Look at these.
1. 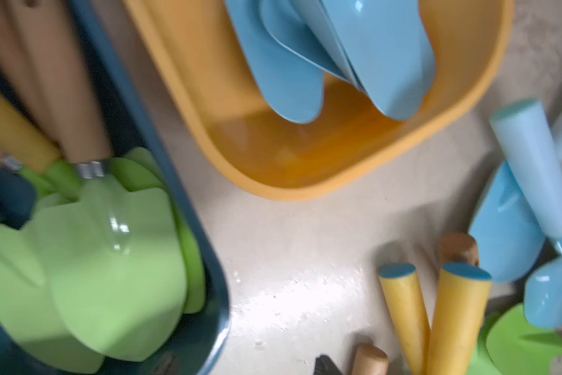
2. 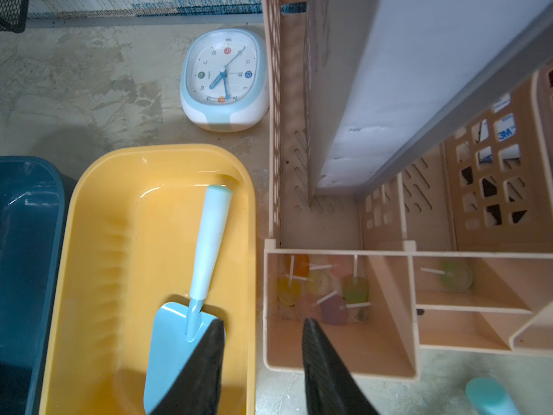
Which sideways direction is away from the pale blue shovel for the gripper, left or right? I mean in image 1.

Left

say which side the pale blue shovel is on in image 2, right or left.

Left

